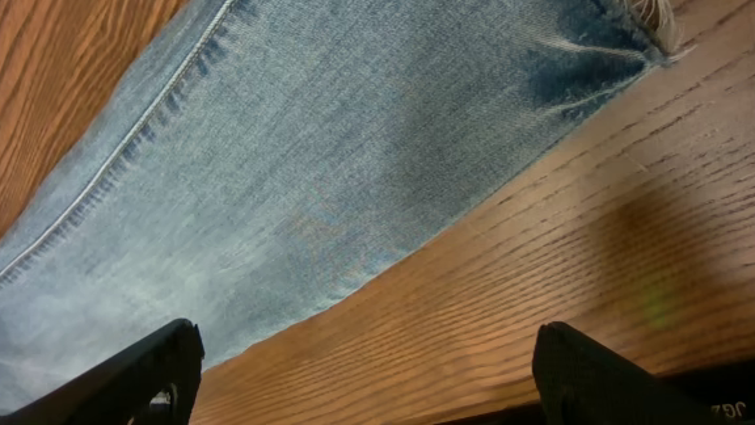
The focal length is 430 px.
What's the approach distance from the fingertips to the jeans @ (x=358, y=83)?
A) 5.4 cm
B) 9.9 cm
B
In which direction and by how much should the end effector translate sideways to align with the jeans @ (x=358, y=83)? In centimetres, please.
0.4 cm left
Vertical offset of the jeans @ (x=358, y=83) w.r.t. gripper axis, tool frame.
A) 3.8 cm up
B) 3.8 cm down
A
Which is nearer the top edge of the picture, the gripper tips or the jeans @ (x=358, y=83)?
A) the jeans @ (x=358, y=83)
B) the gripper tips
A
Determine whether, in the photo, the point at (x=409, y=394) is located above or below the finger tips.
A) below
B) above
A
